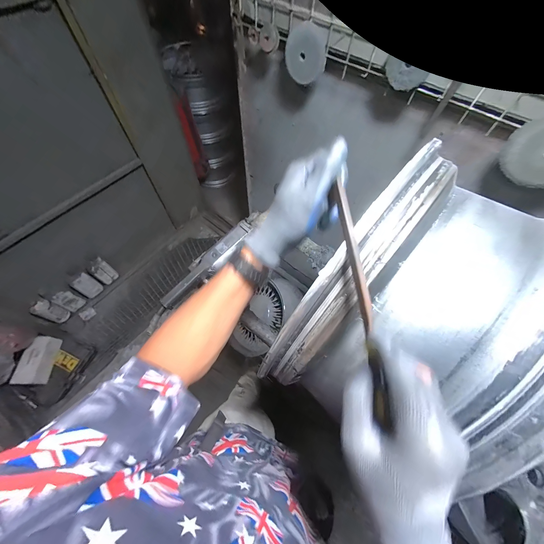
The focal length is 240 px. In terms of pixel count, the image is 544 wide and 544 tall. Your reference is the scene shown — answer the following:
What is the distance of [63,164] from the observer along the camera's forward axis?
1310mm

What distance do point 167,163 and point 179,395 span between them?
4.331 ft

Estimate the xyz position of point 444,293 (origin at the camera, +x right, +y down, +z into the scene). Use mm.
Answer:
(188, 23, 261)

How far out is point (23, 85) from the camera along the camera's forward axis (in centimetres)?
89.7

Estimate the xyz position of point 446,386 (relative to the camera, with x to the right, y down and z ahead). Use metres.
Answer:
(0.180, 0.118, 0.246)

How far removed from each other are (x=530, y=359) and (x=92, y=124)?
5.760 ft

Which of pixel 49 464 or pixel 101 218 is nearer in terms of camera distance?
pixel 49 464

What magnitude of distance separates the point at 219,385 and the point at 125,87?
1307 mm

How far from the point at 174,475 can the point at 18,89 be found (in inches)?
55.21

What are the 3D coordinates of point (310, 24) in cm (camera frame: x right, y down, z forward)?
(8.2, -52.8, 50.9)

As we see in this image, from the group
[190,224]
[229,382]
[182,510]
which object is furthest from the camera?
[190,224]

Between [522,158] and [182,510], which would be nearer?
[182,510]

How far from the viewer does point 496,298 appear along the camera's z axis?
244 mm

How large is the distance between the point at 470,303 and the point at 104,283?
5.198ft

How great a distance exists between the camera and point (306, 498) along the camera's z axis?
17.75 inches

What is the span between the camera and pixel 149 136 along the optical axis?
111.9cm

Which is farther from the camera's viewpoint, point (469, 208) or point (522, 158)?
point (522, 158)

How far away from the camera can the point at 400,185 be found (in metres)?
0.26

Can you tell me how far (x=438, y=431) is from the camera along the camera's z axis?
6.66 inches

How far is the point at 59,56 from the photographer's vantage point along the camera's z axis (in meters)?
0.91

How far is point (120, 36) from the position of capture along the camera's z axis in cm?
85.9

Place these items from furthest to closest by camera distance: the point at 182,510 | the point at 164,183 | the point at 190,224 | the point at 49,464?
the point at 190,224, the point at 164,183, the point at 182,510, the point at 49,464

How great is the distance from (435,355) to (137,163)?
4.475 ft
